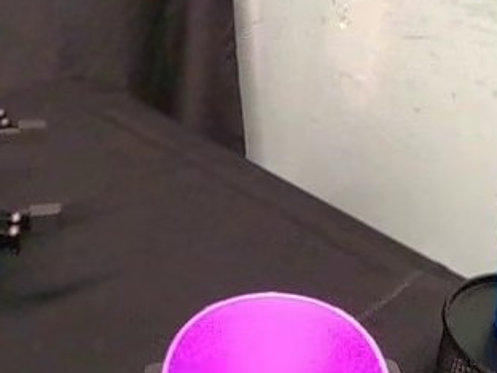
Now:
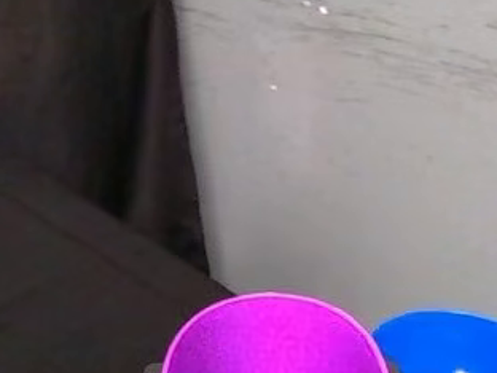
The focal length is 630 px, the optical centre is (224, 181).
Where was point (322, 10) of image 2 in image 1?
out of view
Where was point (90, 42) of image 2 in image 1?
out of view
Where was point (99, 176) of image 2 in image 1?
[164, 104]
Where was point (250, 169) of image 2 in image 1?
[309, 107]
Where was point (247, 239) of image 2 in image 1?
[299, 176]
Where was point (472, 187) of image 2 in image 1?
out of view
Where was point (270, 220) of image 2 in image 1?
[324, 157]
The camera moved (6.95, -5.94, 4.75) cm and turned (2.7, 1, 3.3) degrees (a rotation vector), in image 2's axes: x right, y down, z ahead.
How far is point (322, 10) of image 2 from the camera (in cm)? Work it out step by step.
Match in image 1: out of view, so can't triangulate
Depth ≈ 73.1 cm
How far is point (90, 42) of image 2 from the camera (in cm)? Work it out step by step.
Match in image 1: out of view, so can't triangulate
Depth ≈ 86.9 cm
